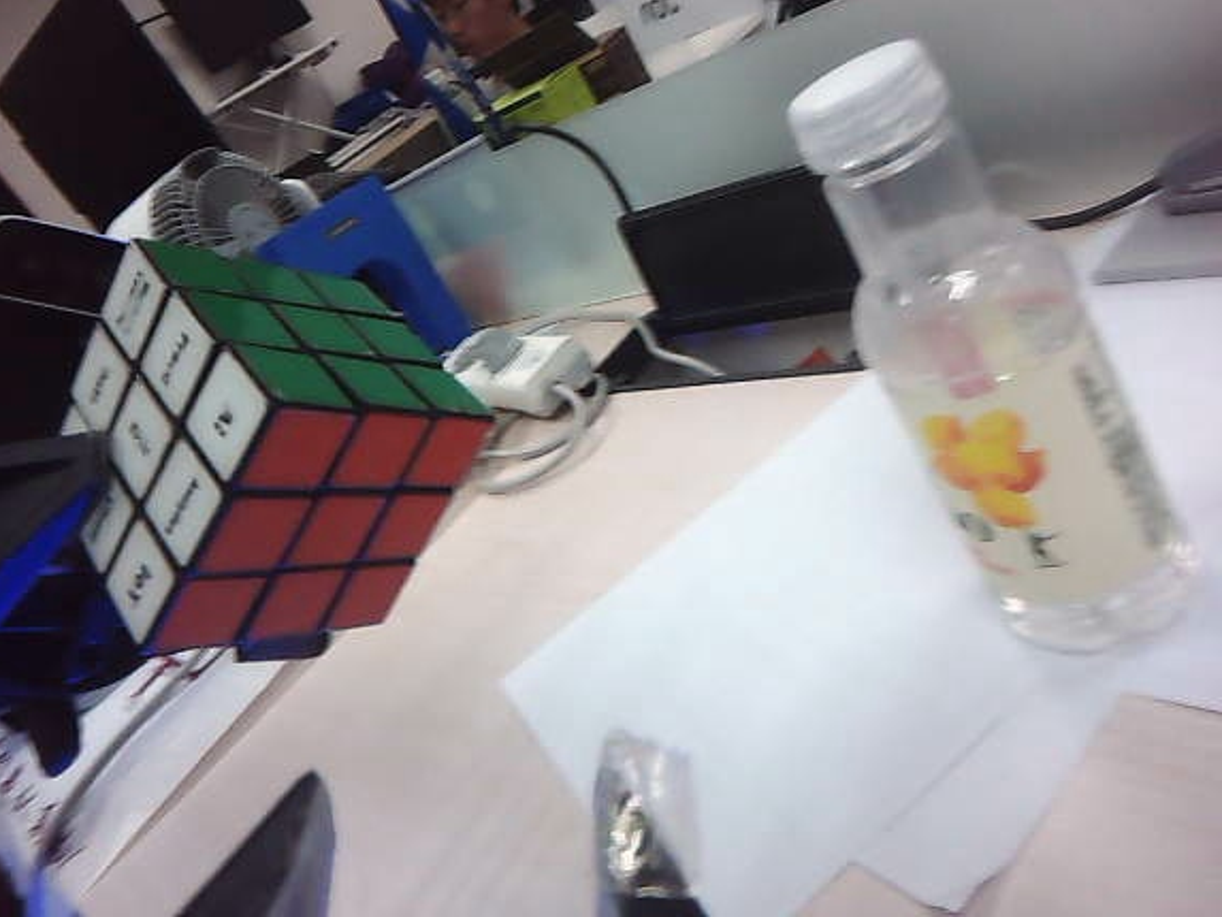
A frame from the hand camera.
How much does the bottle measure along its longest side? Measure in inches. About 7.9 in.
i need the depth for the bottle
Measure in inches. About 10.9 in.
